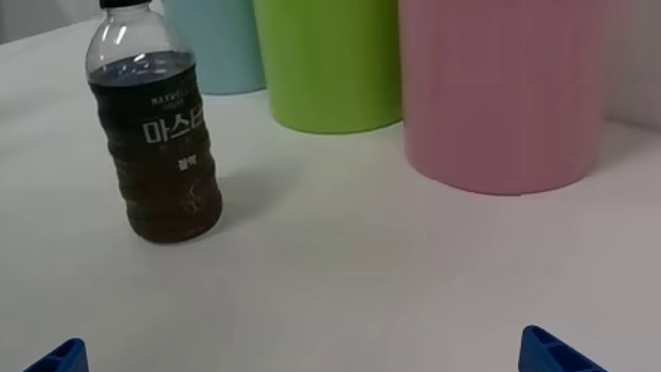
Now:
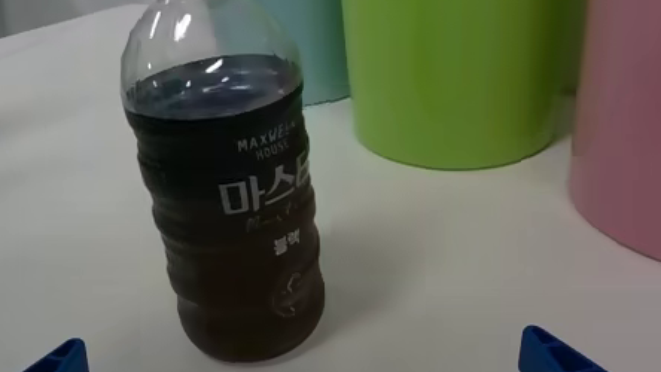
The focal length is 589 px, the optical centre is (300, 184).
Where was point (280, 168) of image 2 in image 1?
[179, 115]
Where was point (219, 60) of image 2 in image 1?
[142, 54]
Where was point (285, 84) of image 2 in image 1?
[180, 66]
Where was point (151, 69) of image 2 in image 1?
[103, 60]
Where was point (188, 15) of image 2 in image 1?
[124, 28]
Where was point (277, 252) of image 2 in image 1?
[181, 168]
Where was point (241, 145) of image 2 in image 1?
[154, 101]
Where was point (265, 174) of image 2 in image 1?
[169, 118]
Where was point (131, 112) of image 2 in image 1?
[91, 83]
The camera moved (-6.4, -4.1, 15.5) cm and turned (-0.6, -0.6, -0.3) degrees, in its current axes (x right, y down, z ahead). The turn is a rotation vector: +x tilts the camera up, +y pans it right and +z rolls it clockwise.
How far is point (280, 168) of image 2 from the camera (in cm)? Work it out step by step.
Match in image 1: (179, 115)
Lens distortion: small
Corrected for the turn = (179, 115) rotated by (0.6, 0.6, 0.3) degrees = (186, 108)
Shift in x = 186 - 280 = -94 px
Pixels from centre = 186 - 300 = -114 px
Depth = (focal length * move right - pixels from centre * move ahead) / shift = (589 * (-6.4) - (-114) * 15.5) / (-94) = (-3769.6 - (-1767)) / (-94) = -2002.6 / (-94) = 21.3 cm
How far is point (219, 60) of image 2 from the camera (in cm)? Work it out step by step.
Match in image 1: (142, 54)
Lens distortion: small
Corrected for the turn = (142, 54) rotated by (0.6, 0.6, 0.3) degrees = (149, 47)
Shift in x = 149 - 219 = -70 px
Pixels from centre = 149 - 300 = -151 px
Depth = (focal length * move right - pixels from centre * move ahead) / shift = (589 * (-6.4) - (-151) * 15.5) / (-70) = (-3769.6 - (-2340.5)) / (-70) = -1429.1 / (-70) = 20.4 cm
